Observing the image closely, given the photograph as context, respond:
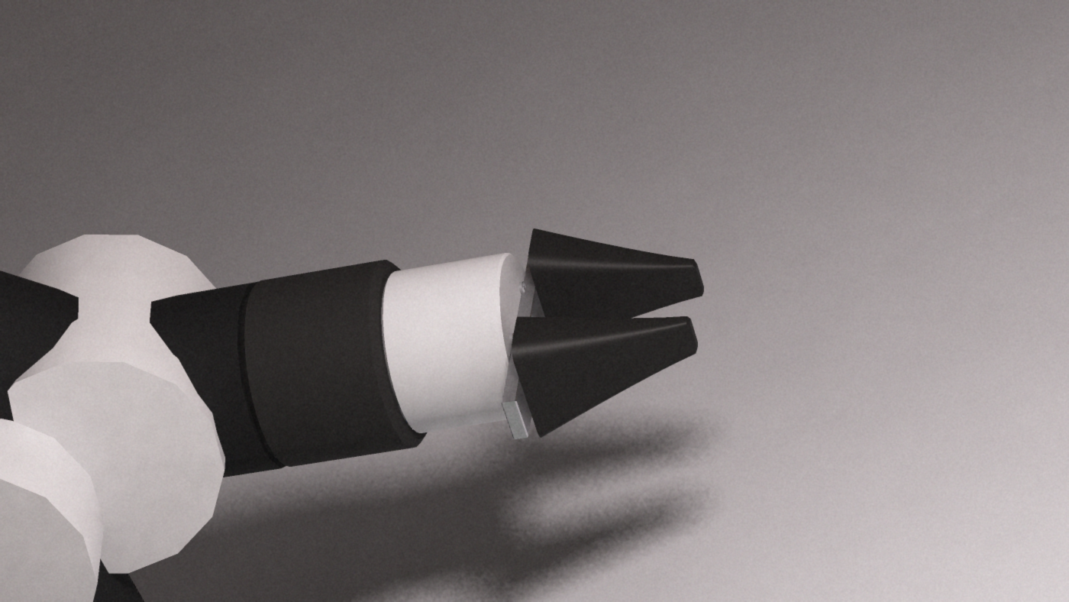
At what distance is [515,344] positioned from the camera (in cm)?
130.6

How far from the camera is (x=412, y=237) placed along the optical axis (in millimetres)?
1766

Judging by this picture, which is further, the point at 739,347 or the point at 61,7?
the point at 61,7

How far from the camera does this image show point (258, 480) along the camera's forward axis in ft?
5.316

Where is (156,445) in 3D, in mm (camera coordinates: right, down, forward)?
(-146, 56, 1341)

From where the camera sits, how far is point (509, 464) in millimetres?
1539

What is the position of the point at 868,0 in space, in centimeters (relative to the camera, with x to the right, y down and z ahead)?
(17.1, -15.4, 178.2)

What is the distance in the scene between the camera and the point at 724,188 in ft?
5.493

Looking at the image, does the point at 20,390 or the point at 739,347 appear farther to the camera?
the point at 739,347

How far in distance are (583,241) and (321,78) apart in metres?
0.649

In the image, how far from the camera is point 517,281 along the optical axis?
4.444 ft

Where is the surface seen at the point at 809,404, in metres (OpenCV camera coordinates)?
(0.117, 0.044, 1.479)

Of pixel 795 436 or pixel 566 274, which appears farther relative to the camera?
pixel 795 436

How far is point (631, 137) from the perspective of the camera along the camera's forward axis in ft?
5.777

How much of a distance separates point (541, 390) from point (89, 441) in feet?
0.581

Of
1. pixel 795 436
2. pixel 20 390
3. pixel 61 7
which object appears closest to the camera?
pixel 20 390

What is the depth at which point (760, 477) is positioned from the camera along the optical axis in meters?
1.447

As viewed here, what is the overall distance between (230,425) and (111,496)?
55 mm

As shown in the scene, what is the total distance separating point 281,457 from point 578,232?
1.228ft

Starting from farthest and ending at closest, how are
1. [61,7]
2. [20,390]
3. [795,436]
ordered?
[61,7], [795,436], [20,390]

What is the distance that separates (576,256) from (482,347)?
5.9 cm

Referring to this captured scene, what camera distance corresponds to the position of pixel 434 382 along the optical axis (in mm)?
1328

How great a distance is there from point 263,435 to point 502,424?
0.243m
